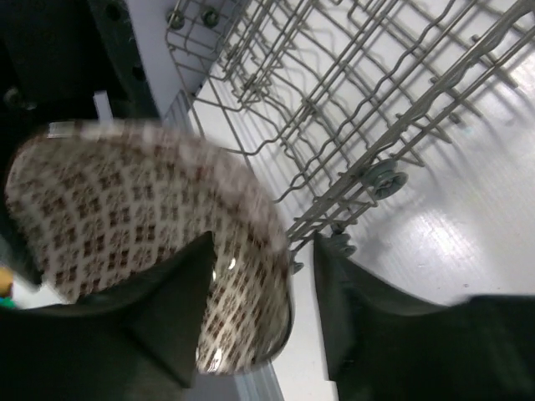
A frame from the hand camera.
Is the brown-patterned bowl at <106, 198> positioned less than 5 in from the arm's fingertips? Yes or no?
yes
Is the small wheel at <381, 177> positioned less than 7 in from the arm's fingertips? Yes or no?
yes
